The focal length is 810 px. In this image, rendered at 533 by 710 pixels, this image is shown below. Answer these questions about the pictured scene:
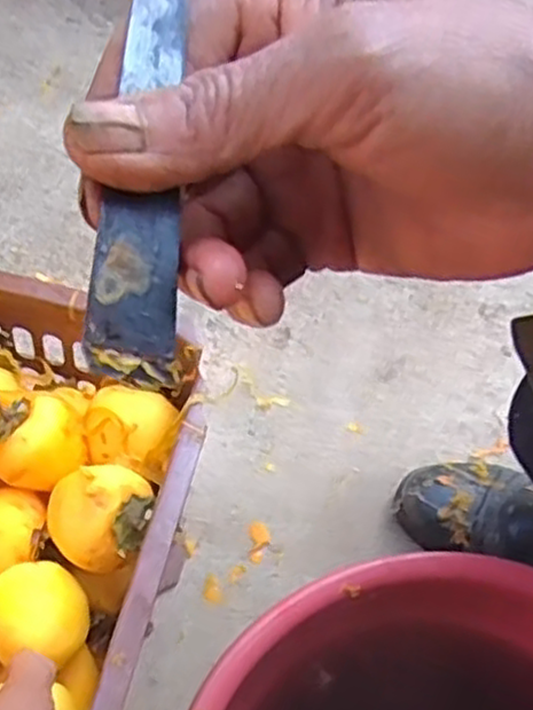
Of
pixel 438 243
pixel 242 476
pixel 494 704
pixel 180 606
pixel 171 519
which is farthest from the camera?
pixel 242 476

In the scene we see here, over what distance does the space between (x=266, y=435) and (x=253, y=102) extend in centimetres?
54.1

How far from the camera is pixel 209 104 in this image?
7.22 inches

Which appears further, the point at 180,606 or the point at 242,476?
the point at 242,476

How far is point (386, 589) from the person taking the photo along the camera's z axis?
50.6 centimetres

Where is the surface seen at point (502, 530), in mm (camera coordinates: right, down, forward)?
(179, 136, 625)

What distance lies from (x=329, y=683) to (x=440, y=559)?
11.0cm

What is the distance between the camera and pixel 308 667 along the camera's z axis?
20.40 inches

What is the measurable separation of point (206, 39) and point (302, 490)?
0.512 m

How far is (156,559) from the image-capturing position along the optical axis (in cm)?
39.8

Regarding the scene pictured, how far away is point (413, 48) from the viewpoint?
0.180 meters

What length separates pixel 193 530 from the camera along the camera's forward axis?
64.1 cm

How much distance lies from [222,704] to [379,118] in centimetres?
36.1

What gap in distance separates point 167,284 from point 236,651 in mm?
321

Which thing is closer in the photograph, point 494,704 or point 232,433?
point 494,704

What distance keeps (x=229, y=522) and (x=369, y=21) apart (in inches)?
20.31

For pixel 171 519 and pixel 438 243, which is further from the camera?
pixel 171 519

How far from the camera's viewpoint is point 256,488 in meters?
0.674

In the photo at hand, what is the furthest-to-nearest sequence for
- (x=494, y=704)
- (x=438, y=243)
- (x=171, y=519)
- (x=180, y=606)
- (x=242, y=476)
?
(x=242, y=476)
(x=180, y=606)
(x=494, y=704)
(x=171, y=519)
(x=438, y=243)

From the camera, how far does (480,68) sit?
184 millimetres

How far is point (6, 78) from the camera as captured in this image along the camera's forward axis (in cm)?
94.9

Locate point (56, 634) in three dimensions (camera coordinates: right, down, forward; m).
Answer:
(-0.110, 0.147, 0.401)

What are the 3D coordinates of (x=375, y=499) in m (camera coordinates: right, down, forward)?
(0.092, 0.124, 0.688)
